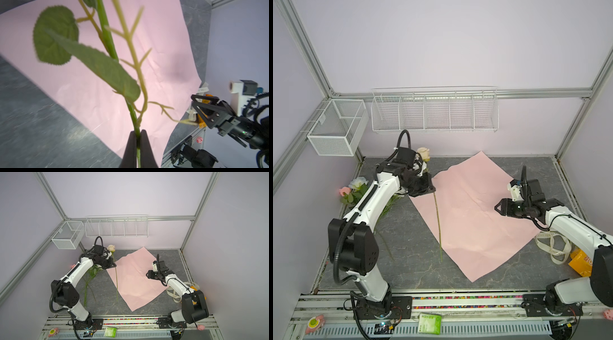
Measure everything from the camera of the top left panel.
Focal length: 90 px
(1) Say the depth of the point at x=245, y=37. Answer in inches.
Solution: 19.2 inches
(2) In this photo, does the point at x=238, y=27 lie less than 40 inches from the point the shot was taken from? True or false?
Solution: true
(3) From where this photo was taken, how far away is the point at x=197, y=128 (inches)?
Solution: 24.9 inches
